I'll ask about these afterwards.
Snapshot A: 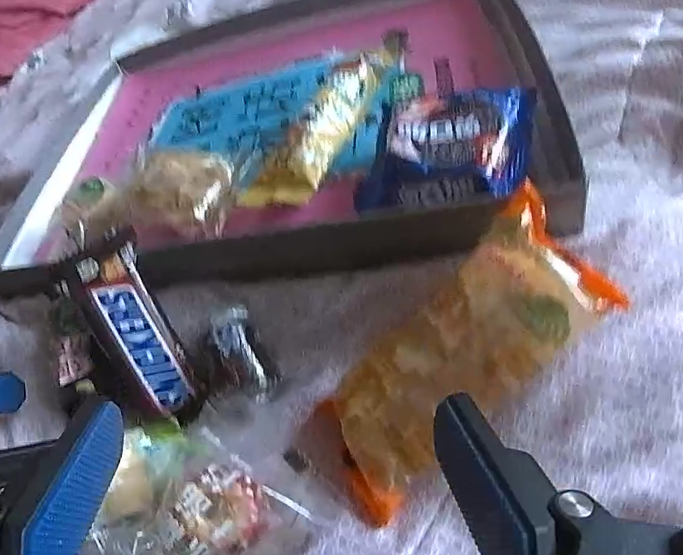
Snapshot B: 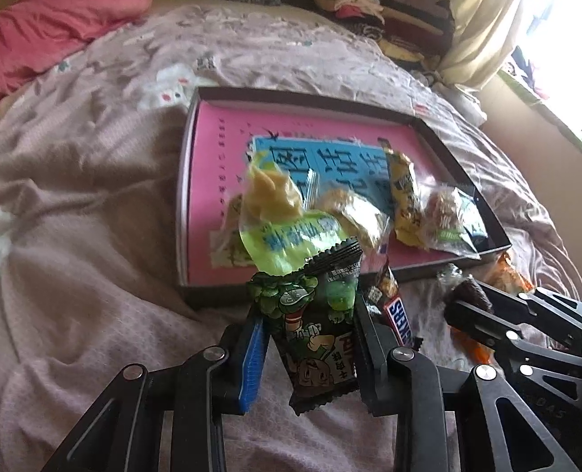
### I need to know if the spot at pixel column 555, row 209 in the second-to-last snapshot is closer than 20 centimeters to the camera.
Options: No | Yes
Yes

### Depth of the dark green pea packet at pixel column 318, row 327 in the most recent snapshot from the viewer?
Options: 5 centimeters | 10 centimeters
10 centimeters

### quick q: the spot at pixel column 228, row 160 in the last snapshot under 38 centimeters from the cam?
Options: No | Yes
Yes

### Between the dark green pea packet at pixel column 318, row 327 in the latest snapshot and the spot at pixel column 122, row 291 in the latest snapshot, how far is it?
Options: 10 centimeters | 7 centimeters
10 centimeters

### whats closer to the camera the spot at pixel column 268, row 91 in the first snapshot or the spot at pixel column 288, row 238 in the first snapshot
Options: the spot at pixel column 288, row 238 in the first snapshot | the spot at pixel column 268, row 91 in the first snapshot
the spot at pixel column 288, row 238 in the first snapshot

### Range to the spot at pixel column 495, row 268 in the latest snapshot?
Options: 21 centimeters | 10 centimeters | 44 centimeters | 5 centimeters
21 centimeters

